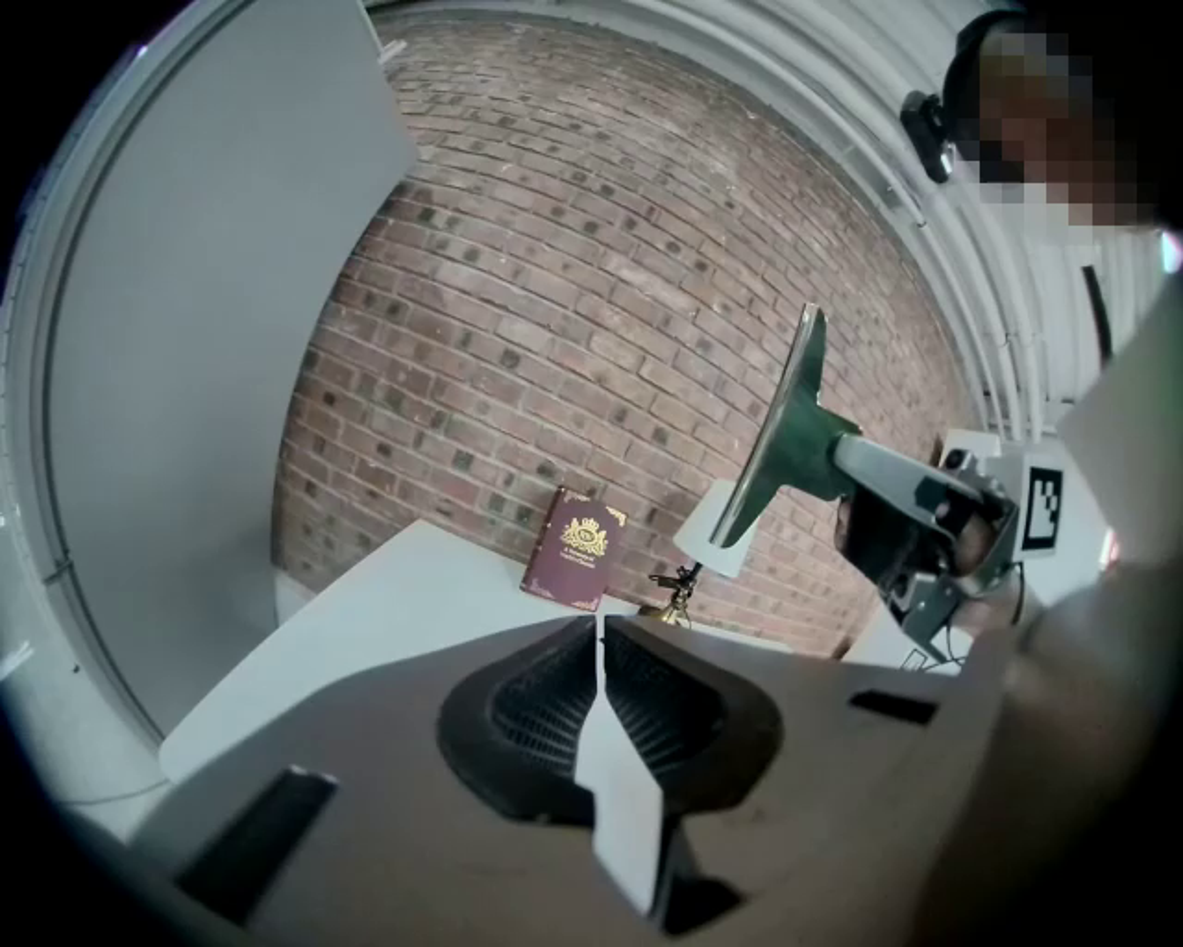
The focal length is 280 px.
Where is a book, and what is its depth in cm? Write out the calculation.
Location: (577, 548)
Endpoints: (558, 599), (595, 501)
Size in pixels = sqrt((595 - 558)**2 + (599 - 501)**2) = 105 px
Real size ~ 21.2 cm
Depth = focal length * real size / size in pixels = 280 * 21.2 / 105 = 56.5 cm
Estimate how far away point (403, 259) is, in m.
0.454
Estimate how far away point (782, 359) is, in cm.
61.9
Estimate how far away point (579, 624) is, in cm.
9.5
